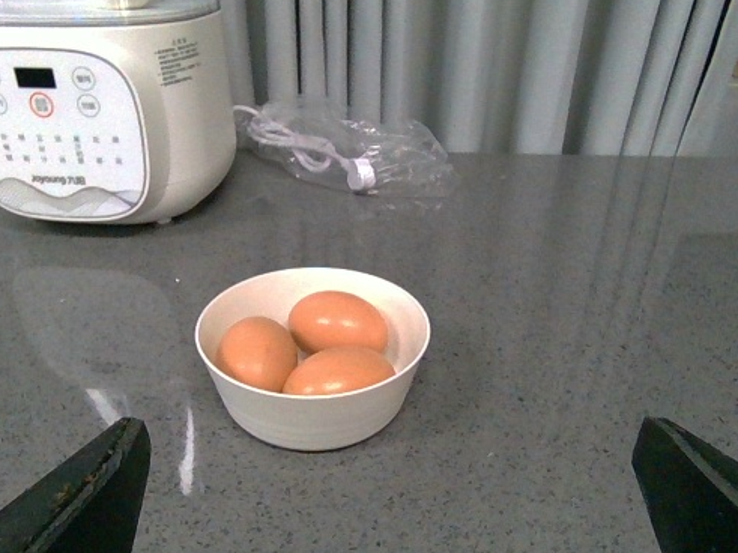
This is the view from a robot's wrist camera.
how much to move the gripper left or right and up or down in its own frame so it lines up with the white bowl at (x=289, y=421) 2.8 centimetres left, 11.3 centimetres down
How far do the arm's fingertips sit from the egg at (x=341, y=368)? 17.7 centimetres
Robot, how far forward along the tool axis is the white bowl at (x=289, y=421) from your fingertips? 13.1 centimetres
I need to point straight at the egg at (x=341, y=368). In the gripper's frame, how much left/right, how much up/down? 0.4 centimetres left, 9.6 centimetres down
